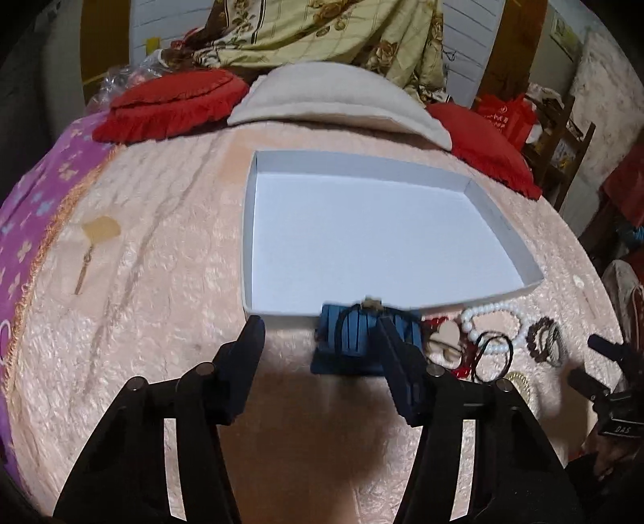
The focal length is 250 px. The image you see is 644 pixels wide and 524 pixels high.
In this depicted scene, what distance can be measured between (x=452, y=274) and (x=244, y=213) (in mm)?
204

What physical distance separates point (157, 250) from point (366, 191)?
235mm

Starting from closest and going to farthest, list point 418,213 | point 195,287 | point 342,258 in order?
point 195,287
point 342,258
point 418,213

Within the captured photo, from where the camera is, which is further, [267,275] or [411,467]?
[267,275]

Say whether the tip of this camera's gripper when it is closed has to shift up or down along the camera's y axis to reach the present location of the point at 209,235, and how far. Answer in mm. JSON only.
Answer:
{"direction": "up", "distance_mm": 61}

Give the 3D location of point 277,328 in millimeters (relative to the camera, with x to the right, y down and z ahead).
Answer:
(-28, 43, 162)

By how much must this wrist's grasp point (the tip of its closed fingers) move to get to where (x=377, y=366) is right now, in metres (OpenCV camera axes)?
(0.037, 0.029, 0.013)

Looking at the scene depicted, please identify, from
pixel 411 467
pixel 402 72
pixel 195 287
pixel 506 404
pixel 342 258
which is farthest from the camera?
pixel 402 72

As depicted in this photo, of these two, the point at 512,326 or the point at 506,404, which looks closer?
the point at 506,404

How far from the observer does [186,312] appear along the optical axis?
15.8 cm

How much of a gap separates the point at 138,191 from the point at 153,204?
0.157 feet

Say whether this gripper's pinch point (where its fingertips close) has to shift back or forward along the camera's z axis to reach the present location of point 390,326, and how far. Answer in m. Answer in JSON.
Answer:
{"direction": "back", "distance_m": 0.022}

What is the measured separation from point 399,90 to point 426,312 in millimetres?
445

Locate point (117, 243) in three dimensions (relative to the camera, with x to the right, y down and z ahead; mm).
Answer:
(-197, -21, 184)

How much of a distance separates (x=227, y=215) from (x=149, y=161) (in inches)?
7.77

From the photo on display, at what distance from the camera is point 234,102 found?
0.356 meters

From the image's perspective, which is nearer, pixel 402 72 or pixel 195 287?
pixel 195 287

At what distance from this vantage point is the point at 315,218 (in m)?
0.241

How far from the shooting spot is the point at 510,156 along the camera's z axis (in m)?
0.419

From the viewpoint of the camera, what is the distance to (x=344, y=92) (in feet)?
1.166

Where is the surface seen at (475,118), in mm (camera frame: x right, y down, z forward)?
(412, -384, 469)

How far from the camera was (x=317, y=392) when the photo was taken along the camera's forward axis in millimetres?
143

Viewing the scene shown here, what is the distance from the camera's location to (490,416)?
5.5 cm

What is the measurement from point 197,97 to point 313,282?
1.238ft

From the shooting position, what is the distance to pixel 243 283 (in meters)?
0.147

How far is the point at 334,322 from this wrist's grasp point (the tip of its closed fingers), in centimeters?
1.0

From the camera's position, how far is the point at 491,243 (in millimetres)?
272
